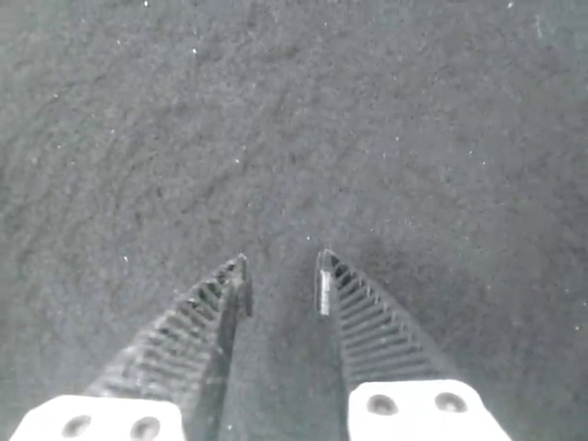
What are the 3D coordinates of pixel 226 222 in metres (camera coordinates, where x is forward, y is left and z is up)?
(0.150, 0.022, -0.003)

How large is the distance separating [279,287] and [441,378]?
0.233ft

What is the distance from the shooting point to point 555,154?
0.149 metres

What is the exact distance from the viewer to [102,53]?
16.1 cm

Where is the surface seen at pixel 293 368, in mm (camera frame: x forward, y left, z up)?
(141, -2, -52)

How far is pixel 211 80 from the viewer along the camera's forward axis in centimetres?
15.8

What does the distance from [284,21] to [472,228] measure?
0.104 meters

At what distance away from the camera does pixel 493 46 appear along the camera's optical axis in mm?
156

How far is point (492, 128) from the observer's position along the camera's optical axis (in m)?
0.152

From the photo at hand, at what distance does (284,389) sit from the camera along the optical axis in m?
0.140

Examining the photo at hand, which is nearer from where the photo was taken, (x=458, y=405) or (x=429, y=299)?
(x=458, y=405)

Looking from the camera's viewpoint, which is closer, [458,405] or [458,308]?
[458,405]

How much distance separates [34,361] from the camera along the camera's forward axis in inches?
5.71

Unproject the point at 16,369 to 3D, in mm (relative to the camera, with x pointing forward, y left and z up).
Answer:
(145, 94, -54)

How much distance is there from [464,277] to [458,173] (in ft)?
0.121

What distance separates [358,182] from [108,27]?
114 millimetres

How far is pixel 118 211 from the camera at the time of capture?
0.499 feet

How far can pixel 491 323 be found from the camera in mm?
141

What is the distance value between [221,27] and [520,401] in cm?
16.9

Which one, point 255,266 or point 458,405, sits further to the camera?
point 255,266

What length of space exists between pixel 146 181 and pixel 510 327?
136 mm
